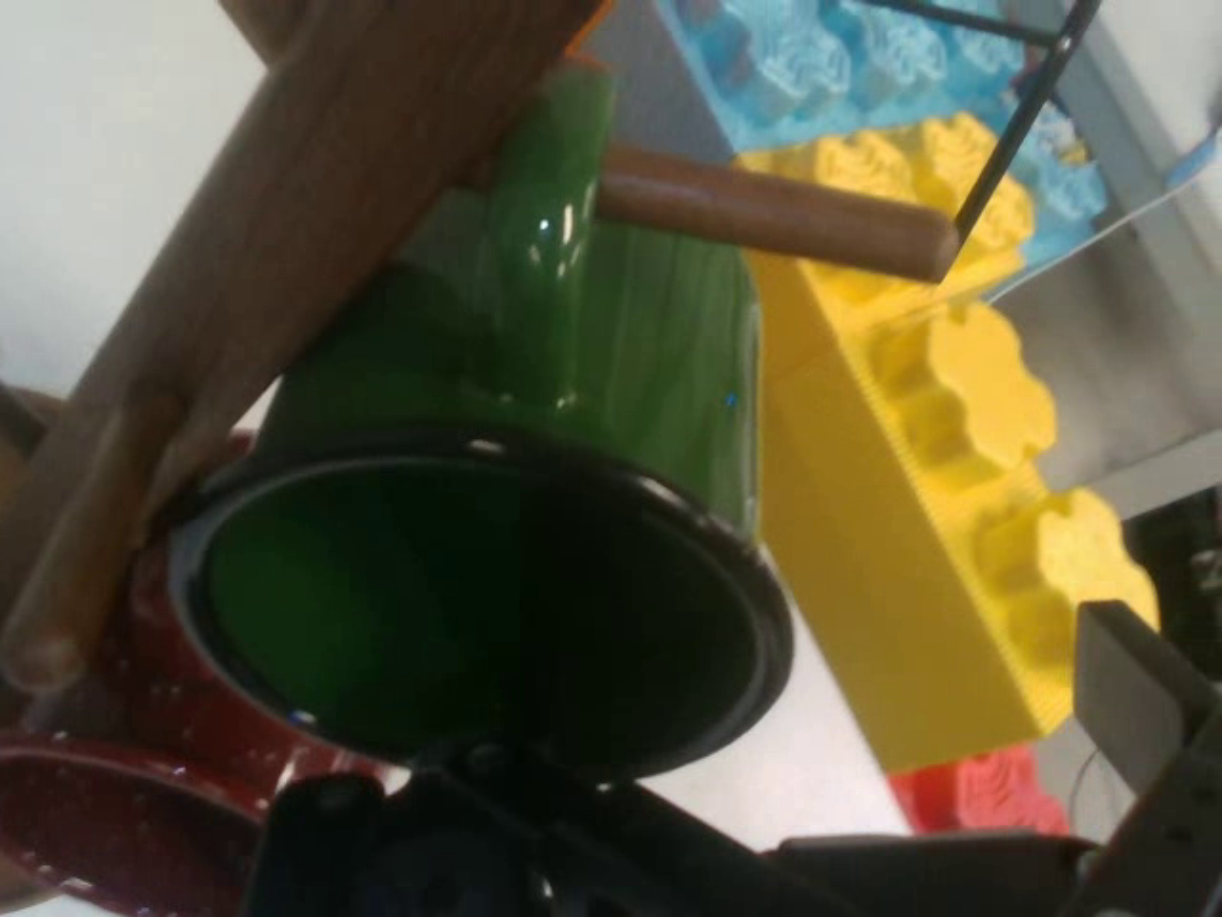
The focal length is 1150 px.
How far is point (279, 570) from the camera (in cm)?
19.3
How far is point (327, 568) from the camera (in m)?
0.200
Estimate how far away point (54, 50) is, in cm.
43.7
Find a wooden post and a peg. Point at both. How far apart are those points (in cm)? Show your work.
Wooden post: pixel (289, 251), depth ≈ 15.7 cm
Peg: pixel (774, 213), depth ≈ 14.5 cm
Gap across the image ≈ 6.4 cm
Depth gap = 15.7 - 14.5 = 1.2 cm
Distance = √(gap across the image² + depth gap²) = √(6.4² + 1.2²) = 6.5 cm
